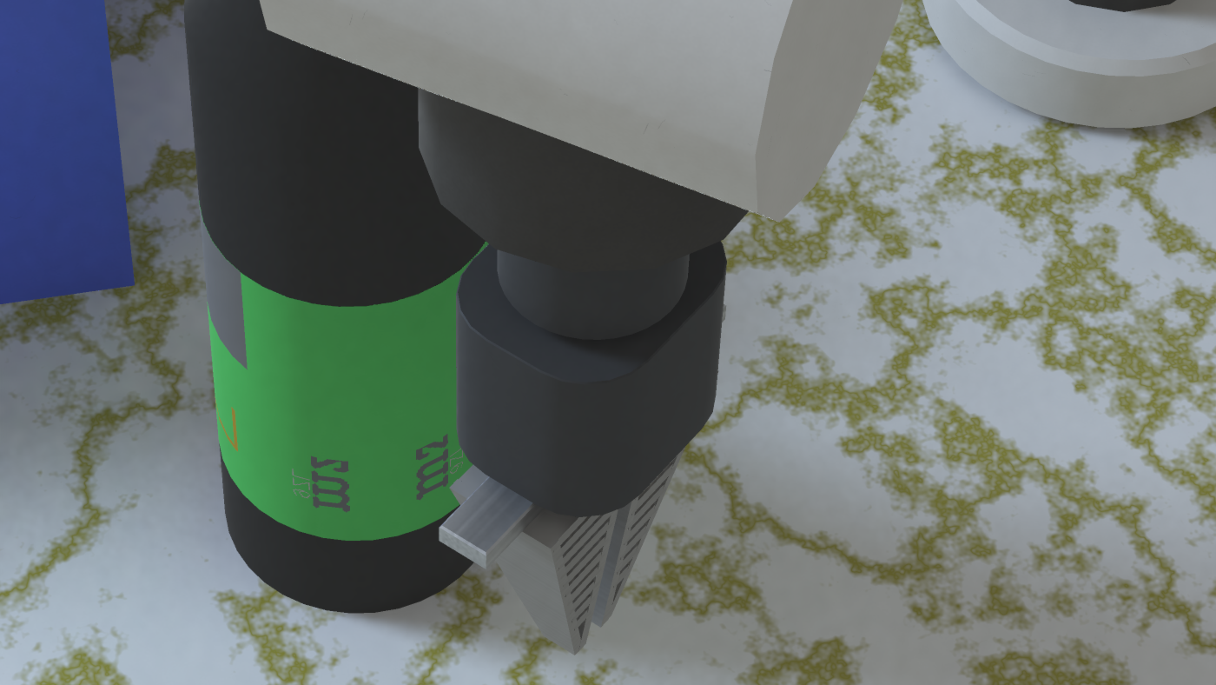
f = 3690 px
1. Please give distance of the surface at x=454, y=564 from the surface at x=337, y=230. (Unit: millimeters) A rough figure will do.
183
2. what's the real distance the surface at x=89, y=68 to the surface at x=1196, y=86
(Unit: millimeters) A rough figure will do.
393
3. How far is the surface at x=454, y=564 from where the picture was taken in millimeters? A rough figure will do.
1172
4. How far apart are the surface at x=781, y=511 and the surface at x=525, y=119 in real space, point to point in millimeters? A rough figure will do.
491
